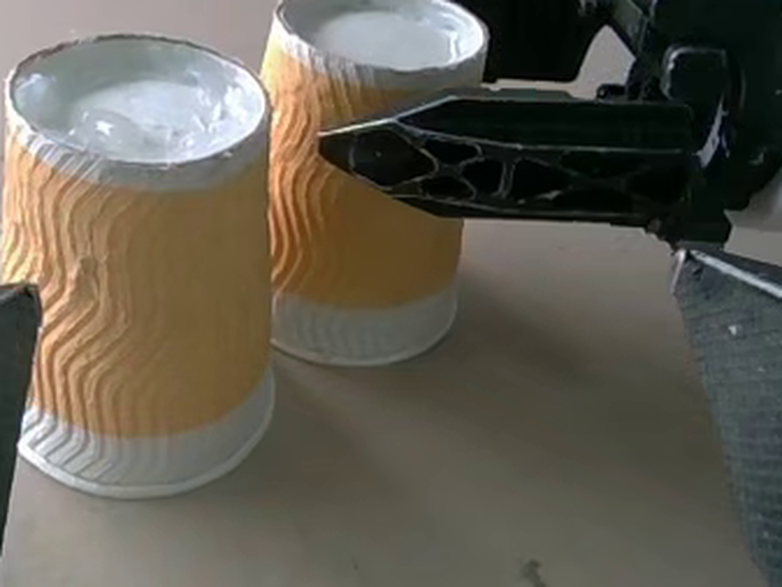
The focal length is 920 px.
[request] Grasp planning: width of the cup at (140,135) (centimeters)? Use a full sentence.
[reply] The width across the cup at (140,135) works out to 5.7 centimeters.
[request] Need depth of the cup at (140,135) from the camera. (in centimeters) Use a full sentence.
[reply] The cup at (140,135) lies at roughly 18.7 centimeters from the camera.
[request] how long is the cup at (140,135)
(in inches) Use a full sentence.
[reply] Physically, the cup at (140,135) is about 4.1 inches in length.
